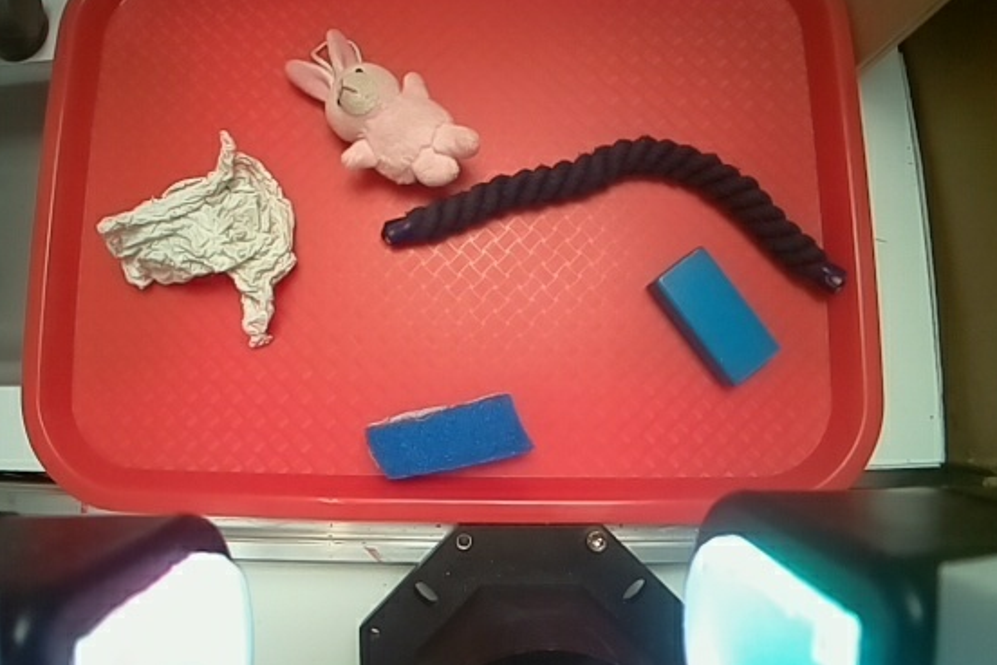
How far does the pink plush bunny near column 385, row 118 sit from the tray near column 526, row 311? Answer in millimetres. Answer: 127 millimetres
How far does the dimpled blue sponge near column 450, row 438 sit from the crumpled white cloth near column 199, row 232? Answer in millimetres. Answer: 173 millimetres
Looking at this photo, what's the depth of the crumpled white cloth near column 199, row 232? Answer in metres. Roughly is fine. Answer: 0.32 metres
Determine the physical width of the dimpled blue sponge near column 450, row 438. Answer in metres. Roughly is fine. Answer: 0.03 metres
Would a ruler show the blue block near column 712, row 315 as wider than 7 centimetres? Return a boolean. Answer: false
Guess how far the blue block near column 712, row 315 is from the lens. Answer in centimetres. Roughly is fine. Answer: 31 centimetres
